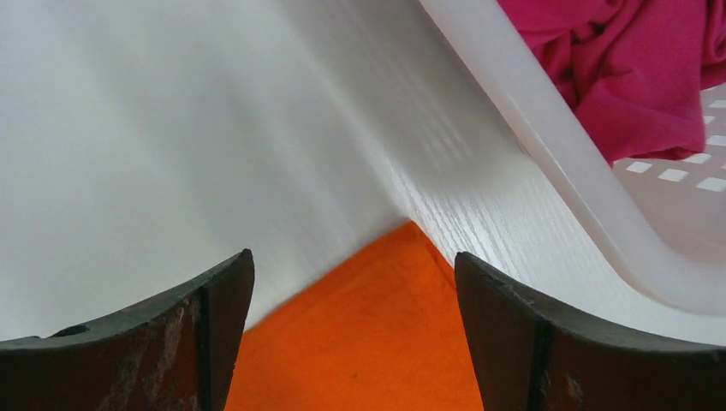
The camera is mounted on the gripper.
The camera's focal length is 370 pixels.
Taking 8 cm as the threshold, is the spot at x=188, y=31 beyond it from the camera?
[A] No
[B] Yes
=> B
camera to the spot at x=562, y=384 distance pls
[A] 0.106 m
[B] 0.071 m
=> B
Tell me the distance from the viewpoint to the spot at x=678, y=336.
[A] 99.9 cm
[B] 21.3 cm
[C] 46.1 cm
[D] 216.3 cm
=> B
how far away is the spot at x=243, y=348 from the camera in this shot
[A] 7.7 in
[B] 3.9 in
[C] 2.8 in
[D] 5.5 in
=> A
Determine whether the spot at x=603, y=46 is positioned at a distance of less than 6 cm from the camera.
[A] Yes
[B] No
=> B
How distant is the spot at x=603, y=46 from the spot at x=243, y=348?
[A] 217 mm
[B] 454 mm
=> A
